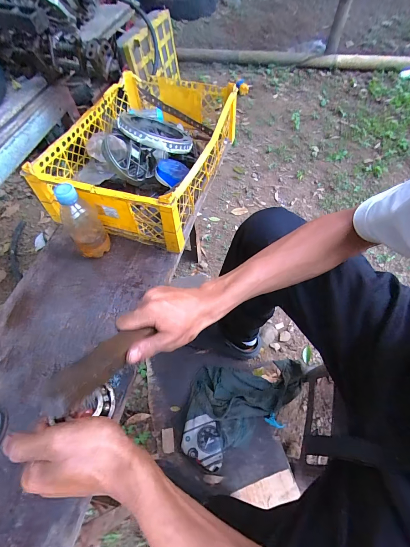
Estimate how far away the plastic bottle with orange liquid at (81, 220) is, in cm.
50.9
